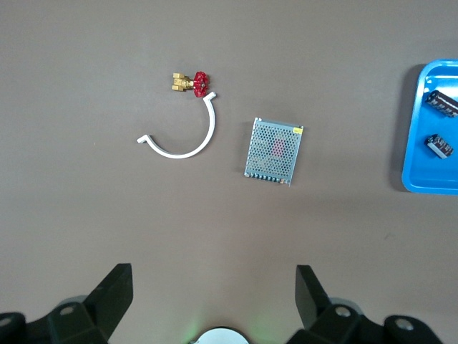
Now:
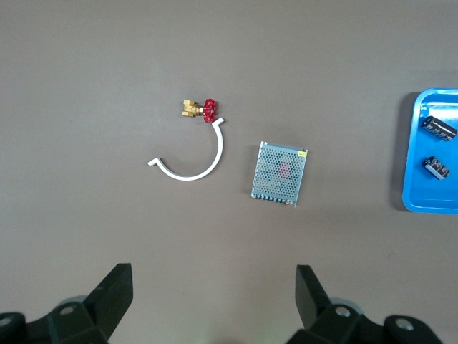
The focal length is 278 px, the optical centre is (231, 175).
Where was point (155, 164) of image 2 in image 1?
[145, 141]
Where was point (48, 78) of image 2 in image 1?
[30, 49]
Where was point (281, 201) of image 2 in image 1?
[275, 180]
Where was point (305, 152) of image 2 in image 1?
[300, 129]
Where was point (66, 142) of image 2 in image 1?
[53, 119]
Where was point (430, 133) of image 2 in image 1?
[434, 109]
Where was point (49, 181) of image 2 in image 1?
[36, 159]
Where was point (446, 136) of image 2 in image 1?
[452, 112]
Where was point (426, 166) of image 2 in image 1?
[429, 144]
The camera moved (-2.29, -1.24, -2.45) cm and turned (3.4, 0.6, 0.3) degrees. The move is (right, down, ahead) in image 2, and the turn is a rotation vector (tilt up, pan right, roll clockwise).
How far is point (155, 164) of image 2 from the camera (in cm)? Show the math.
Match in image 1: (145, 141)
Lens distortion: small
Corrected for the turn = (145, 141) rotated by (-3.4, -0.6, -0.3) degrees = (142, 158)
Parallax in x = 142 - 155 = -13 px
Pixels from centre = 142 - 231 = -89 px
Depth = (focal length · move right - pixels from centre · move ahead) / parallax = (278 · (-2.29) - (-89) · (-2.45)) / (-13) = (-636.62 - 218.05) / (-13) = -854.67 / (-13) = 65.7 cm
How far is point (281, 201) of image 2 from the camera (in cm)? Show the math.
Match in image 1: (275, 180)
Lens distortion: small
Corrected for the turn = (275, 180) rotated by (-3.4, -0.6, -0.3) degrees = (272, 196)
Parallax in x = 272 - 281 = -9 px, too small to triangulate
Depth by eye ≈ 62.2 cm
